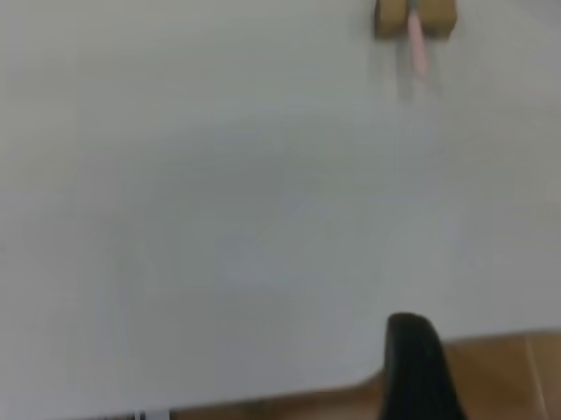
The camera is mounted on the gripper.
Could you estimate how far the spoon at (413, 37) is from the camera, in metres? Estimated at 0.515 m.
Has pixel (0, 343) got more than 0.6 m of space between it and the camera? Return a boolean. False
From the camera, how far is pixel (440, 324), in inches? Roughly 18.4 in.
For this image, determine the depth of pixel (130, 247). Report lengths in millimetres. That's 490 mm.
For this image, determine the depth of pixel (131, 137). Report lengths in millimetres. 522 mm or so.
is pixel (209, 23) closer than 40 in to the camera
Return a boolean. True
